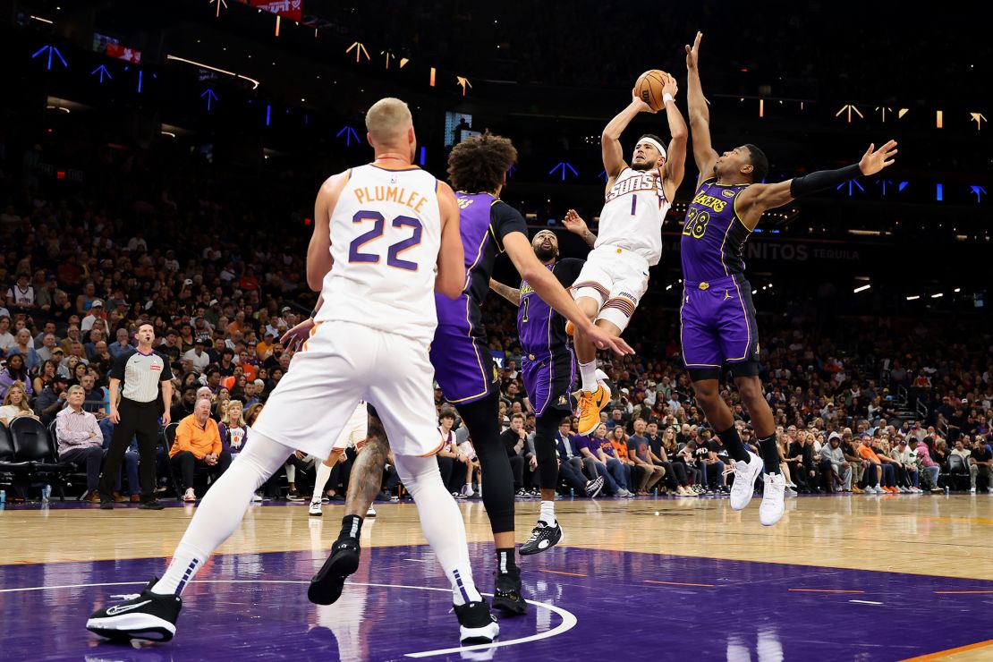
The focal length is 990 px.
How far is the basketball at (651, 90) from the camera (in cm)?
723.8
